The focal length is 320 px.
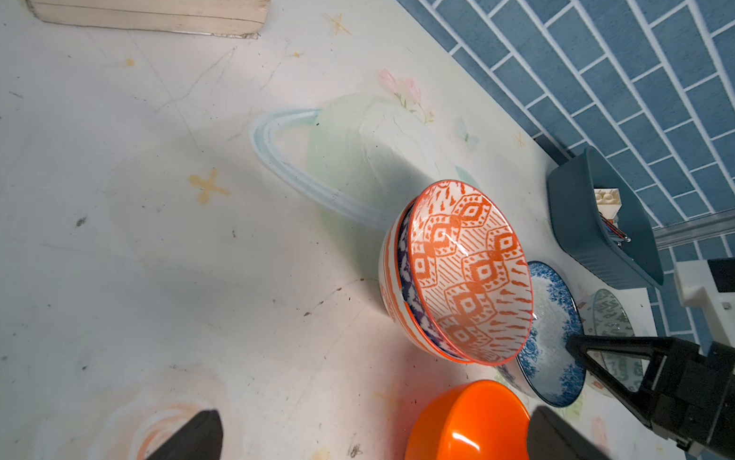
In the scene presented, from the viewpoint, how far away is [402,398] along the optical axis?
0.778 feet

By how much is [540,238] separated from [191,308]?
0.45 m

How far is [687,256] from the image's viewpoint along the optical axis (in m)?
0.66

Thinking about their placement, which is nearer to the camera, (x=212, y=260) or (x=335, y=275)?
(x=212, y=260)

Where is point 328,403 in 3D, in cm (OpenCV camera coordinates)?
(-2.5, 10.5, 20.5)

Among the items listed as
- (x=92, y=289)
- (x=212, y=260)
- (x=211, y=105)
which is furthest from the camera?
(x=211, y=105)

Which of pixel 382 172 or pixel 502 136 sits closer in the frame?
pixel 382 172

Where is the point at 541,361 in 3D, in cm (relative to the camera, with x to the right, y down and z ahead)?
(15.2, 10.8, 27.3)

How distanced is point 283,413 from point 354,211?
143 millimetres

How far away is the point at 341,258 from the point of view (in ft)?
0.80

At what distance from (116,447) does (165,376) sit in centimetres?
3.1

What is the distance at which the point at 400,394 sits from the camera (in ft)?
0.78

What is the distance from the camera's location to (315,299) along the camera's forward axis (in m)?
0.22

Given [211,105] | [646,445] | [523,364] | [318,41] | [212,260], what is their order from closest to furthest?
[212,260], [211,105], [523,364], [318,41], [646,445]

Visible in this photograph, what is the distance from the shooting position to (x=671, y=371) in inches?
8.30

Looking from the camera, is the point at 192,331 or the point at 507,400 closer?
the point at 192,331

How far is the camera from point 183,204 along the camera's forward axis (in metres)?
0.19

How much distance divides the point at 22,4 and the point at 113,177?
0.322 feet

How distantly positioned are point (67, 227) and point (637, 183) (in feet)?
2.87

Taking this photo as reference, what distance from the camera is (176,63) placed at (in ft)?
0.70

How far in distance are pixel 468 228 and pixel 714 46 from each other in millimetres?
478

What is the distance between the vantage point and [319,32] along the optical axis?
1.006ft

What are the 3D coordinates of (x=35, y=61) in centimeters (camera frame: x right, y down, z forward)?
(-17.3, -8.3, 16.9)
